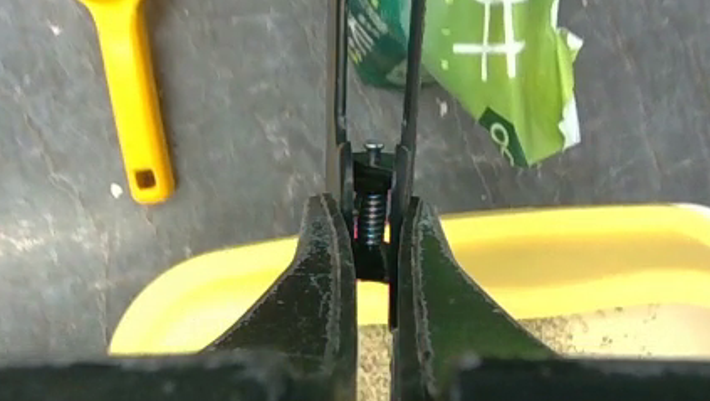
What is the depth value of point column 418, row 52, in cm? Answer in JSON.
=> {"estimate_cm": 14}
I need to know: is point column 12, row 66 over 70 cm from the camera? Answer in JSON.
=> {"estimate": false}
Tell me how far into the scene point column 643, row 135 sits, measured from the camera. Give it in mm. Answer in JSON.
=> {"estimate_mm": 479}
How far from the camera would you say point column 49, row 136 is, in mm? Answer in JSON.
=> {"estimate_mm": 425}
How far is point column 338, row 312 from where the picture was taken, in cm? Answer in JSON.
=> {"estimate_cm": 9}
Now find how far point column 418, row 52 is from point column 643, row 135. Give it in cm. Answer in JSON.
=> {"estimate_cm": 38}
